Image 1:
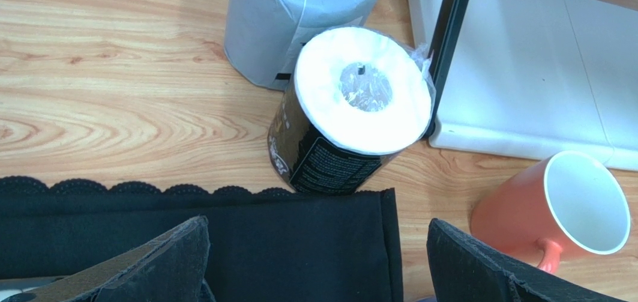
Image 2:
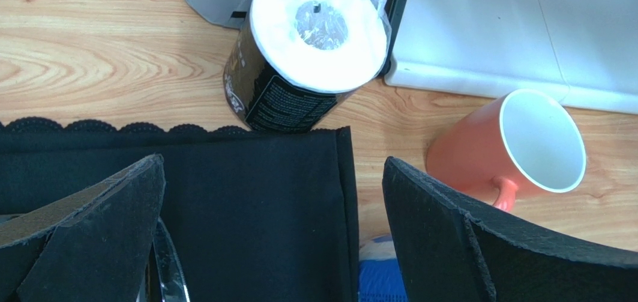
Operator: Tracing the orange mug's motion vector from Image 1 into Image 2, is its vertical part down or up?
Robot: up
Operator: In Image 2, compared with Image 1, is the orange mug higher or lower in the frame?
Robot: higher
